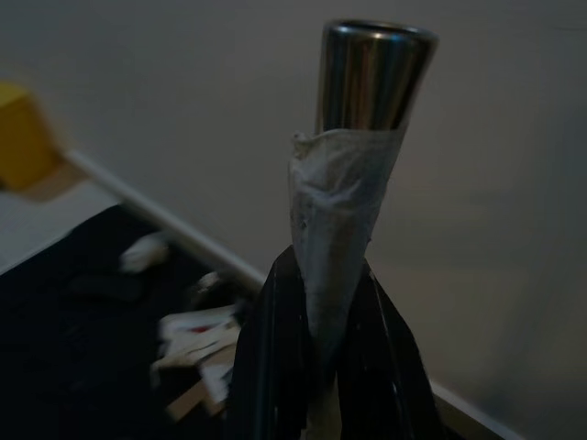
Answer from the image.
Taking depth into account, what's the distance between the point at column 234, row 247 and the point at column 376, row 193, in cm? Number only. 74.6
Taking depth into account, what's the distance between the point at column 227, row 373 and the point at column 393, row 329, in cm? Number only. 71.2
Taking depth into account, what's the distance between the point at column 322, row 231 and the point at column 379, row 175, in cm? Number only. 1.3
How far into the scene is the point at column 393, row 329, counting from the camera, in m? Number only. 0.070
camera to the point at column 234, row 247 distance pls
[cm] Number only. 79.2
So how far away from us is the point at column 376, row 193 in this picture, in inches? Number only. 2.4
